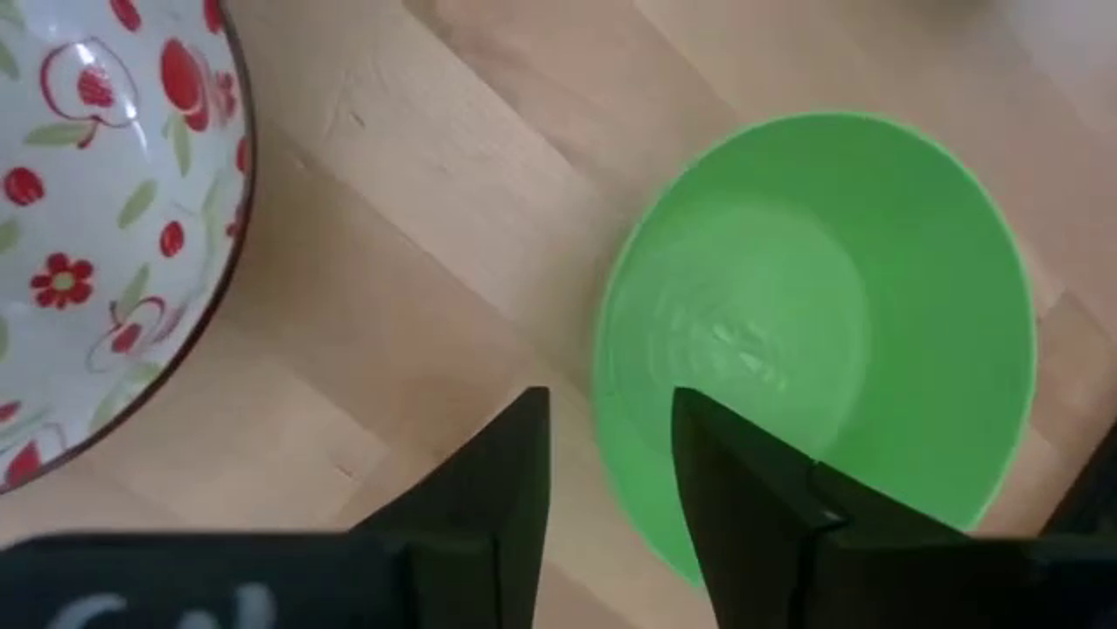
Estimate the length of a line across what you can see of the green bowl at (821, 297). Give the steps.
Physical span ≈ 12.1 cm
Opposite edges: (594, 380), (1028, 293)
Apparent span = √((1028 − 594)² + (380 − 293)²) = 443 px
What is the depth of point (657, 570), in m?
0.179
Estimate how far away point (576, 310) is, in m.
0.172
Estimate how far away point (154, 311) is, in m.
0.125
